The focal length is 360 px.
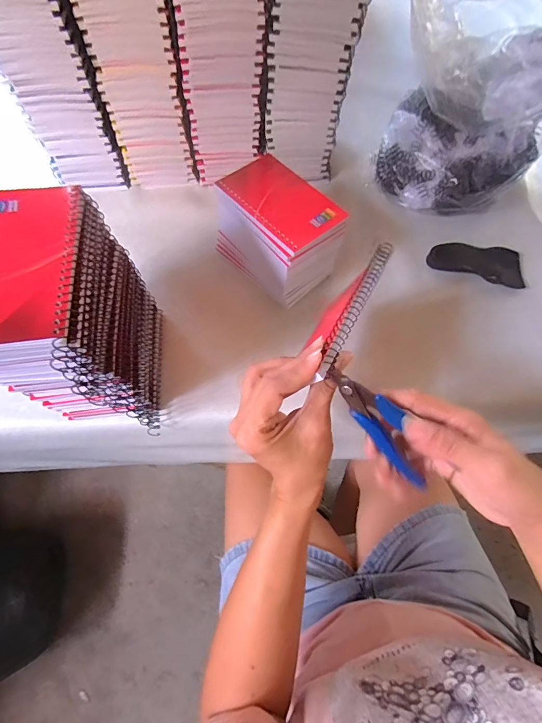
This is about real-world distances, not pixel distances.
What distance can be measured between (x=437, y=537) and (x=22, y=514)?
3.433ft

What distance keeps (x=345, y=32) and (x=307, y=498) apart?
0.445m

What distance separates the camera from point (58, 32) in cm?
34.9

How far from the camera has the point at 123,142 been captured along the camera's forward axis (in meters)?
0.461

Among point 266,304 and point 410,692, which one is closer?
point 410,692

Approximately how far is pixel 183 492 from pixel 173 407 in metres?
0.782

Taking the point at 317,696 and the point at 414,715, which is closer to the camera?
the point at 414,715

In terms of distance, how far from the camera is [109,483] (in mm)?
1033

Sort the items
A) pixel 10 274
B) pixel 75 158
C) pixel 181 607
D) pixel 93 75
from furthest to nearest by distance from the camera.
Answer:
1. pixel 181 607
2. pixel 75 158
3. pixel 93 75
4. pixel 10 274

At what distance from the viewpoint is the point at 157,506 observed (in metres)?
1.037

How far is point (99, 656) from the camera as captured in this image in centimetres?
88.0

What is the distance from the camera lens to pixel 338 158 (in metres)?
0.532

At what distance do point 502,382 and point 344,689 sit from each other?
12.70 inches

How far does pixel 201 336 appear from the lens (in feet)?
1.365

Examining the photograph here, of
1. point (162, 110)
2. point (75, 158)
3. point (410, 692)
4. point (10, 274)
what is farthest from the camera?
point (75, 158)

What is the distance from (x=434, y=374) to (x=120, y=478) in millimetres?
946

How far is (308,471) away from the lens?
0.260 meters

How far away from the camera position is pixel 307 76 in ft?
1.324

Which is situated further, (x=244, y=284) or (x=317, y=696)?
(x=244, y=284)

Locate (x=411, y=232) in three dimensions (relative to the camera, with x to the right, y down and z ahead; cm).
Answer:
(19.2, -17.5, 49.3)

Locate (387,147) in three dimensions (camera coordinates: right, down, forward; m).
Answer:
(0.159, -0.294, 0.496)

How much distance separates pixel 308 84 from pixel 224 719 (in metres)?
0.586

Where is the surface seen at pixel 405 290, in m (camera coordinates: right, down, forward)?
(0.164, -0.087, 0.441)
